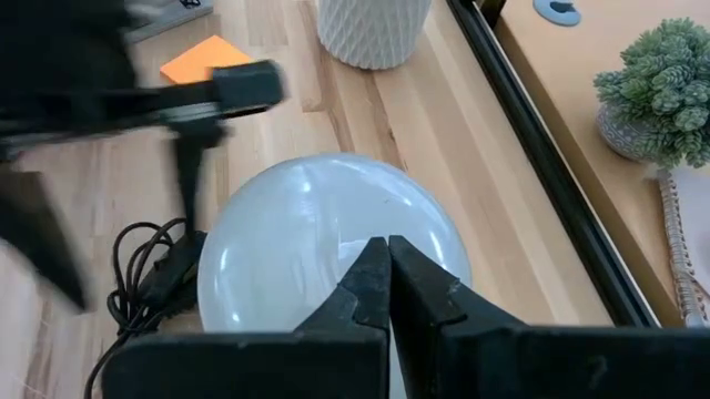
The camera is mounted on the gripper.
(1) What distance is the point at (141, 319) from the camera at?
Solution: The point at (141, 319) sits about 24.7 cm away.
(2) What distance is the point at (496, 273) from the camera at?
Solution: The point at (496, 273) sits about 31.5 cm away.
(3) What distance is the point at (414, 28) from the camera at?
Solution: The point at (414, 28) sits about 37.4 cm away.
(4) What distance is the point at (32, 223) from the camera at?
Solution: The point at (32, 223) sits about 15.1 cm away.
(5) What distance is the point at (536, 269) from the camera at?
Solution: The point at (536, 269) sits about 32.3 cm away.
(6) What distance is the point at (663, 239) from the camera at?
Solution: The point at (663, 239) sits about 36.4 cm away.
